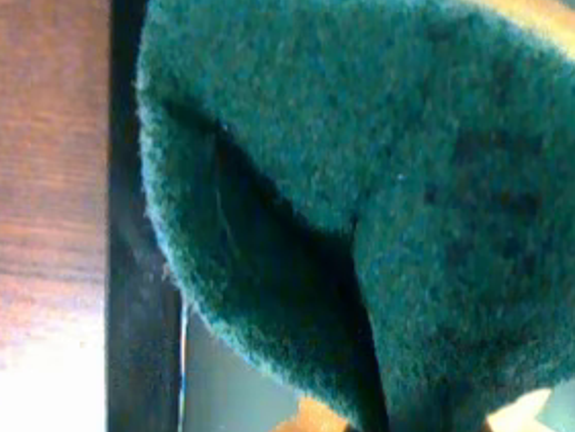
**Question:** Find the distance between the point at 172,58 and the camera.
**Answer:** 7 cm

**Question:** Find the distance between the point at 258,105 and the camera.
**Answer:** 7 cm

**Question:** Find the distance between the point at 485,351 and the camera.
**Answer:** 7 cm

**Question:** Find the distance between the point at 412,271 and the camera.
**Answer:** 7 cm

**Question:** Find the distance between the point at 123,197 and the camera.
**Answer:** 21 cm

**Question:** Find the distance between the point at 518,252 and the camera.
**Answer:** 6 cm

